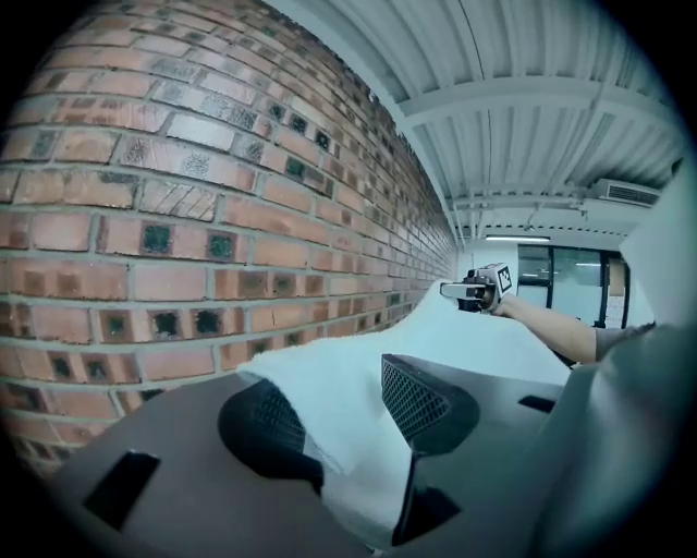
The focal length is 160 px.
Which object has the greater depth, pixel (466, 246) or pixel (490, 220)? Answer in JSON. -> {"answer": "pixel (466, 246)"}
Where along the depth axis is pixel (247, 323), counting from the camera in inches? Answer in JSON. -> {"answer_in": 10.2}
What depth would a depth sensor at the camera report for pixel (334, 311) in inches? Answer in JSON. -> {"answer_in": 16.7}
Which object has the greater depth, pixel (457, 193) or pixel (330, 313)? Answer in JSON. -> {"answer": "pixel (457, 193)"}
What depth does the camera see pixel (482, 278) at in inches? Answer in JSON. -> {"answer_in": 12.4}
